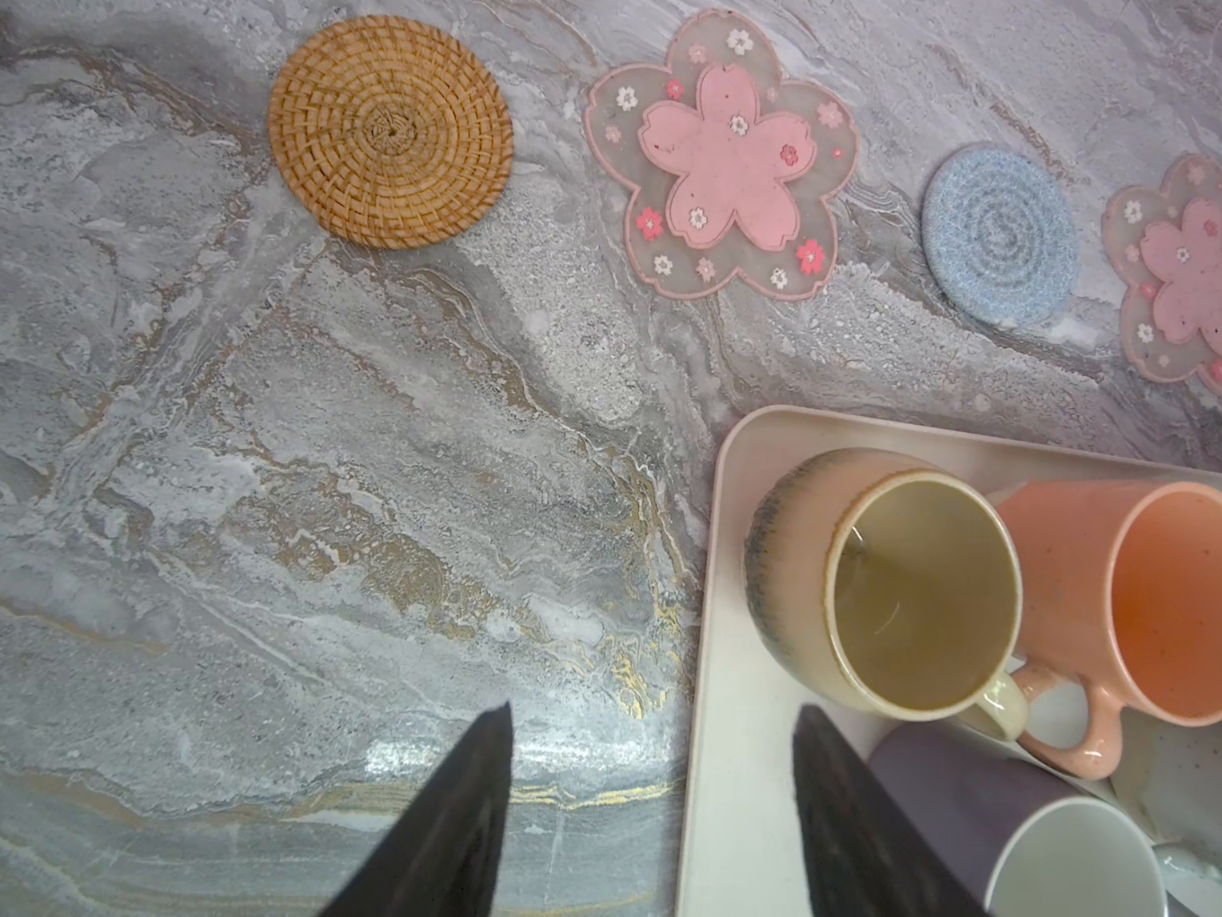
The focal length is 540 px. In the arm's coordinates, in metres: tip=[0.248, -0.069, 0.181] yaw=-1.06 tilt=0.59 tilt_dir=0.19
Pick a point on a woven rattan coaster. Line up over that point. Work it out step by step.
Woven rattan coaster: at (389, 114)
Going straight down, the gripper lands at: (573, 574)
Gap right in the image ~ -0.090 m
Gap up in the image ~ 0.205 m
Image right, in the arm's axes = (cos(yaw), sin(yaw)) = (cos(-1.06), sin(-1.06)) = (0.489, -0.872)
Image up, in the arm's axes = (-sin(yaw), cos(yaw)) = (0.872, 0.489)
Move = gap right * image right + gap up * image up = -0.090 * (0.489, -0.872) + 0.205 * (0.872, 0.489) = (0.135, 0.179) m
Target = tip + move = (0.248, -0.069) + (0.135, 0.179) = (0.383, 0.110) m
Distance to move = sqrt(0.135**2 + 0.179**2) = 0.224 m
Already lined up (within 0.02 m)? 0.224 >= 0.02, so no
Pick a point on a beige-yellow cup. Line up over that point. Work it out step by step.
Beige-yellow cup: at (907, 651)
Going straight down, the gripper lands at: (573, 574)
Gap right in the image ~ 0.139 m
Gap up in the image ~ -0.026 m
Image right, in the arm's axes = (cos(yaw), sin(yaw)) = (cos(-1.06), sin(-1.06)) = (0.489, -0.872)
Image up, in the arm's axes = (-sin(yaw), cos(yaw)) = (0.872, 0.489)
Move = gap right * image right + gap up * image up = 0.139 * (0.489, -0.872) + (-0.026) * (0.872, 0.489) = (0.045, -0.134) m
Target = tip + move = (0.248, -0.069) + (0.045, -0.134) = (0.293, -0.203) m
Distance to move = sqrt(0.045**2 + (-0.134)**2) = 0.141 m
Already lined up (within 0.02 m)? 0.141 >= 0.02, so no
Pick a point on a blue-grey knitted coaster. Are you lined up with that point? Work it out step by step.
Blue-grey knitted coaster: at (997, 225)
Going straight down, the gripper lands at: (573, 574)
Gap right in the image ~ 0.249 m
Gap up in the image ~ 0.185 m
Image right, in the arm's axes = (cos(yaw), sin(yaw)) = (cos(-1.06), sin(-1.06)) = (0.489, -0.872)
Image up, in the arm's axes = (-sin(yaw), cos(yaw)) = (0.872, 0.489)
Move = gap right * image right + gap up * image up = 0.249 * (0.489, -0.872) + 0.185 * (0.872, 0.489) = (0.283, -0.127) m
Target = tip + move = (0.248, -0.069) + (0.283, -0.127) = (0.531, -0.196) m
Distance to move = sqrt(0.283**2 + (-0.127)**2) = 0.310 m
Lined up (within 0.02 m)? 0.310 >= 0.02, so no
